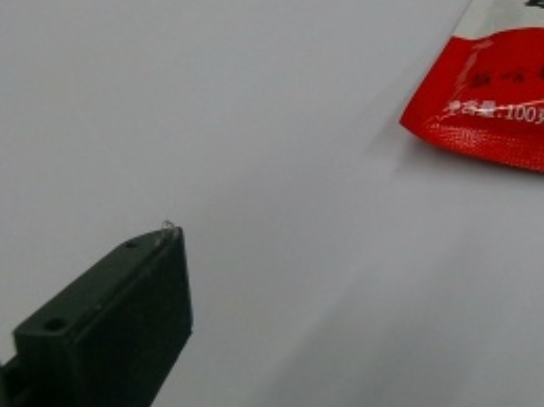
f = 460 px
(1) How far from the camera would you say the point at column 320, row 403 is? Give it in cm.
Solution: 12.9 cm.
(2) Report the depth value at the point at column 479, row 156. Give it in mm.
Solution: The camera is 153 mm from the point at column 479, row 156.
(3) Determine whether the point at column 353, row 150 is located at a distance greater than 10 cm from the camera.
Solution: yes
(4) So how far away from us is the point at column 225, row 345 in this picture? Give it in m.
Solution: Around 0.146 m.
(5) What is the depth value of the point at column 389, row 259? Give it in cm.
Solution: 14.8 cm from the camera.
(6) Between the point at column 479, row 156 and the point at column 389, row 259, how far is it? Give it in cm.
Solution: Around 4.9 cm, point to point.
